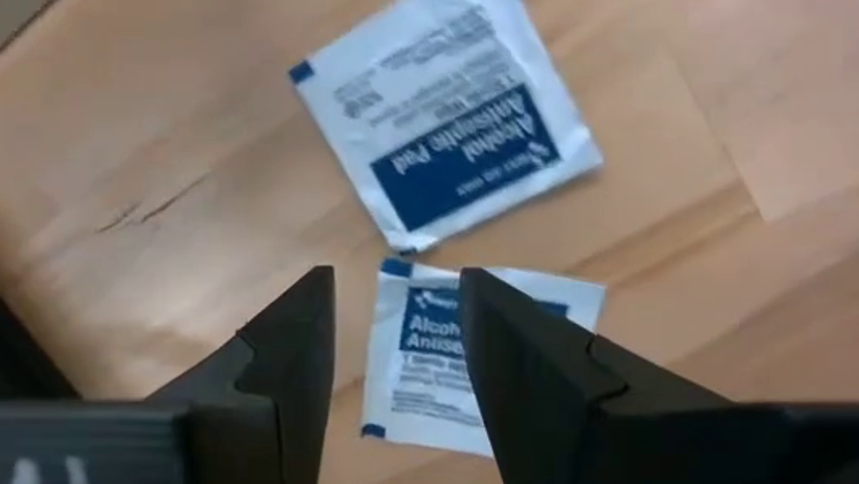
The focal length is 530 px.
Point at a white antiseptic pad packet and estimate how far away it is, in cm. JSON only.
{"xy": [435, 94], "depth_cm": 10.9}
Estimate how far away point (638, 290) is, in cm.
11.3
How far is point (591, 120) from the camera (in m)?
0.106
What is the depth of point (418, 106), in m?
0.110
